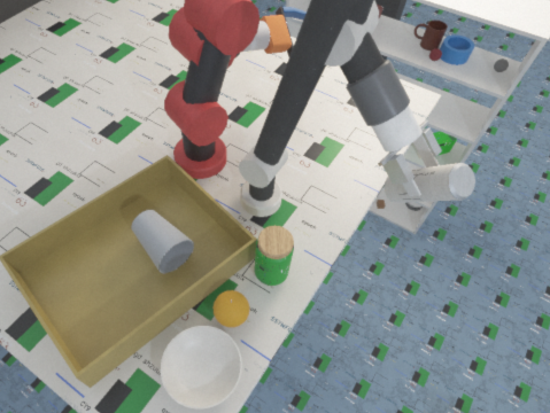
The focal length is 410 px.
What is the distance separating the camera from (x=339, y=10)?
526 millimetres

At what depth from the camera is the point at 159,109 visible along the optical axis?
111.5 centimetres

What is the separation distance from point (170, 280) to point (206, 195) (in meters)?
0.193

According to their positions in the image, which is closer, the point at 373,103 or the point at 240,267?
the point at 373,103

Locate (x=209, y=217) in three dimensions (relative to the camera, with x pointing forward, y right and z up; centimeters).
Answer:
(91.4, -14.9, -2.5)

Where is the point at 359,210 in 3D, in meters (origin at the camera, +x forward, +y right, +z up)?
(0.961, 0.193, -0.010)

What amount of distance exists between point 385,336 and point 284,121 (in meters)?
1.333

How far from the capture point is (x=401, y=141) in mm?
621

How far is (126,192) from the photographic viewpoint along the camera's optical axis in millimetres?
887

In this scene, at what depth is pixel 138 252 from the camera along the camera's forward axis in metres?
0.847

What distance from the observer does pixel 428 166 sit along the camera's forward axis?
0.682 m

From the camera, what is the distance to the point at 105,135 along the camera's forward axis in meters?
1.044

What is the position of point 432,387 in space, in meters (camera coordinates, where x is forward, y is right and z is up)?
(1.639, 0.619, -0.717)

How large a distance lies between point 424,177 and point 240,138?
54.8 centimetres

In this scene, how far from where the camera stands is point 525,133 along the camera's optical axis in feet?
8.373

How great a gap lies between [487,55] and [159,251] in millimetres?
1378

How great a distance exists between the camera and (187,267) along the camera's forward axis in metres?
0.836

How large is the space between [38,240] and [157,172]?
28.9cm

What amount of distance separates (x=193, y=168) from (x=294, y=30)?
3.377ft
